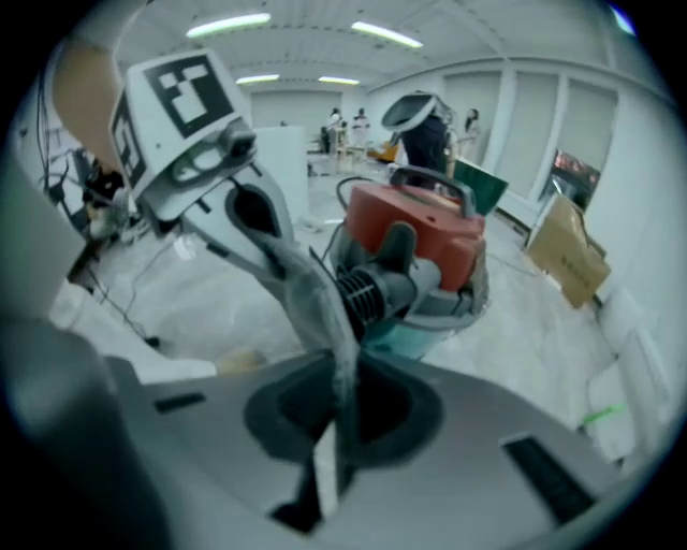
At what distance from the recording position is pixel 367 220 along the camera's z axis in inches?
7.54

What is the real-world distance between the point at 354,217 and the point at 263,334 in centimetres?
47.3

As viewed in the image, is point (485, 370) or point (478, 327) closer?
point (485, 370)

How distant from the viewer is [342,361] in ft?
0.282

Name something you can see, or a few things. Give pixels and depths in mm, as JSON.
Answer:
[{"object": "black ribbed inlet", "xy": [370, 290], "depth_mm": 141}]

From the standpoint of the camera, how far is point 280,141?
0.687m

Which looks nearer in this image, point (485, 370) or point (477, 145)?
point (485, 370)

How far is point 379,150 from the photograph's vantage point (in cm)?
419.5

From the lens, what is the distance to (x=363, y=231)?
7.85 inches

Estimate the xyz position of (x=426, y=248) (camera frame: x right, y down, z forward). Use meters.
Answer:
(0.081, -0.022, 0.156)

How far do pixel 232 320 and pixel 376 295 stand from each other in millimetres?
576

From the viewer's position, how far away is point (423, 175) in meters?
0.206

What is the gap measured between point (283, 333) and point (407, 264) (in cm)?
47.5

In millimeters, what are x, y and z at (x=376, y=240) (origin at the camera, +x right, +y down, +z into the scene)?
(33, -35, 186)

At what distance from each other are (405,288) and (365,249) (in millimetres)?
75

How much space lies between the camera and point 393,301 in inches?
5.64

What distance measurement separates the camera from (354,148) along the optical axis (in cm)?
217.0

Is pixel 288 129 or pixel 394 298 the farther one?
pixel 288 129
